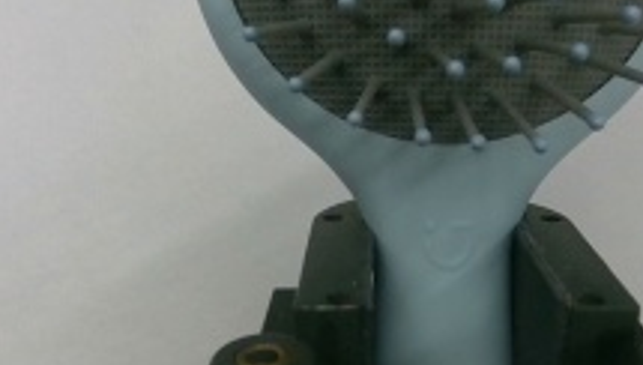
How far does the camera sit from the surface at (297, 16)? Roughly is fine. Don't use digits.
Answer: eight centimetres
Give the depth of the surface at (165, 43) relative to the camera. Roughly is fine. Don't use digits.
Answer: twenty-three centimetres
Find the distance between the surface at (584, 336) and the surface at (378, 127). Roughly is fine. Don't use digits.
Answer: four centimetres
